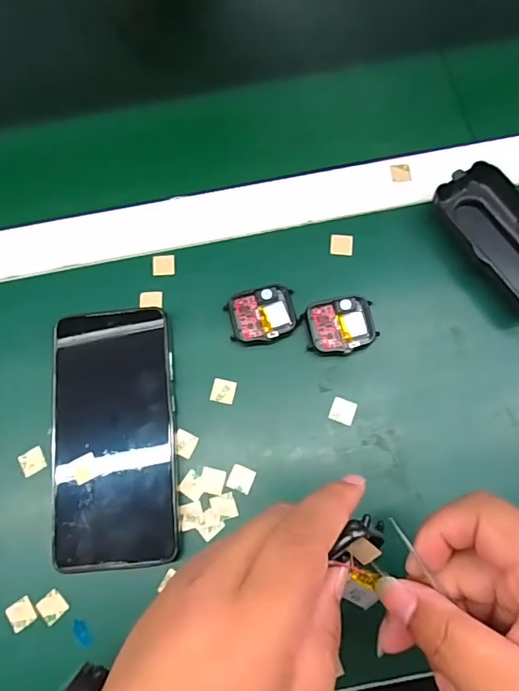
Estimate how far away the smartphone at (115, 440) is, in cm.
32.2
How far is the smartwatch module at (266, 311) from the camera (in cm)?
34.1
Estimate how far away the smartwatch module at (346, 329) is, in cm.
33.6
